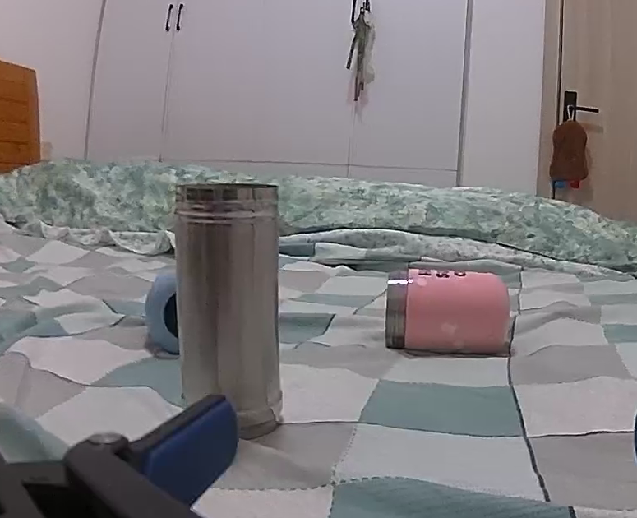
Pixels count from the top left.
- viewer distance to the surface at (94, 475) (inches): 3.2
- distance between the surface at (510, 231) and the surface at (323, 53) (inches): 61.0
- closer: the surface at (323, 53) or the surface at (249, 438): surface at (249, 438)
- measured depth of the surface at (218, 201) (inches): 13.5
